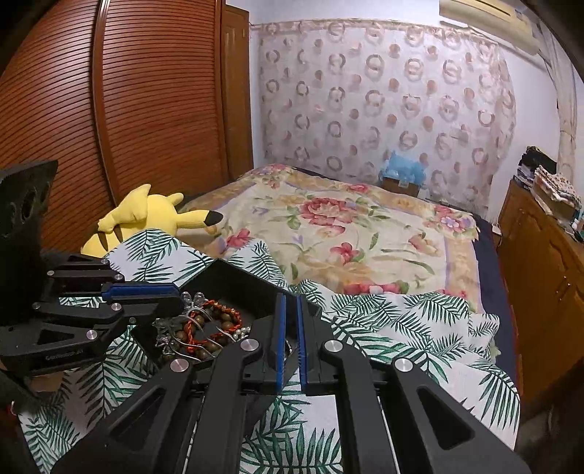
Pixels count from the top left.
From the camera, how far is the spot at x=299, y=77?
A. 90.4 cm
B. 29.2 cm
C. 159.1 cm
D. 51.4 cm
C. 159.1 cm
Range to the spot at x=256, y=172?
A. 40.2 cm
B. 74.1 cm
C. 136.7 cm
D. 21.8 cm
C. 136.7 cm
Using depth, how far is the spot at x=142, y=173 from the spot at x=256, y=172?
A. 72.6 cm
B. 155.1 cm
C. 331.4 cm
A. 72.6 cm
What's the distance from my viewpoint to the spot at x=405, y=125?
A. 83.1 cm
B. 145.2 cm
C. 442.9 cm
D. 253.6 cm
B. 145.2 cm
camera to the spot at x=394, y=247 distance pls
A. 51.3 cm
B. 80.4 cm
B. 80.4 cm
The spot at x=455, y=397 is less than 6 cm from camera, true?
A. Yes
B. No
B. No
